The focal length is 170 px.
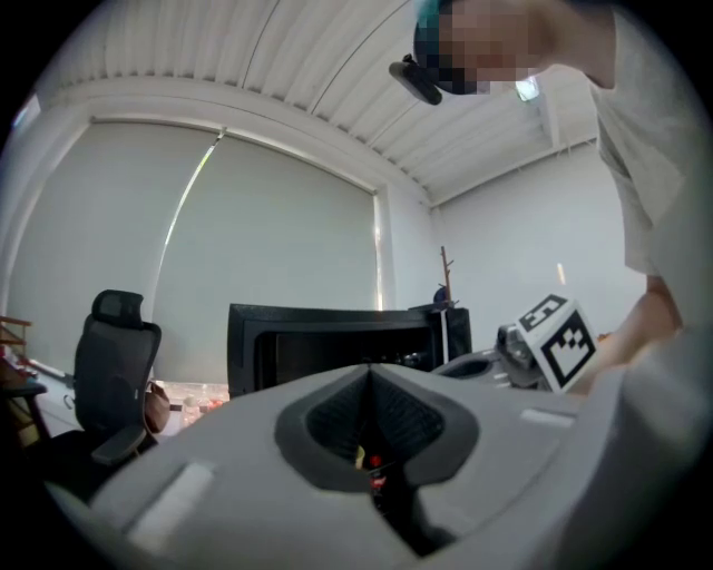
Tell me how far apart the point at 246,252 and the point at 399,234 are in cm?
143.7

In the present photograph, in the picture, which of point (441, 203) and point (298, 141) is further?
point (441, 203)

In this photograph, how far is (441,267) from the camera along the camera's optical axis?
87.20 inches

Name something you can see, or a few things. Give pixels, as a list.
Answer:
- fridge [335, 335]

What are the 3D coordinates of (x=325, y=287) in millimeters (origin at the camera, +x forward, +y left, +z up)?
(1346, 280, -34)

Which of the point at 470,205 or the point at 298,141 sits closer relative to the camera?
the point at 298,141

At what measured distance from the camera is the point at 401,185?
1.977m

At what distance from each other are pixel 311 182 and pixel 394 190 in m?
1.022

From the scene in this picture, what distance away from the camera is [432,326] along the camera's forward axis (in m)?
0.330

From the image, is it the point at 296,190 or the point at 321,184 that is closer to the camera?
the point at 296,190

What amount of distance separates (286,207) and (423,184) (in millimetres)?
1971

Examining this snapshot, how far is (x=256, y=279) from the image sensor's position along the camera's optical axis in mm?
1038

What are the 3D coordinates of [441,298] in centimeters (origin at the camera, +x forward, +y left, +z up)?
(142.0, -73.1, -13.8)

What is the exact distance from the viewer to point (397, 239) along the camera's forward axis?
170.0cm

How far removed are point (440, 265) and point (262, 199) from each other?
2.218m

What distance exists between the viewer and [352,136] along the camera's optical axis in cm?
146.6

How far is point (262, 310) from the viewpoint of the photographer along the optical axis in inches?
8.06

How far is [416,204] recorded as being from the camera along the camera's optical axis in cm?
216.6
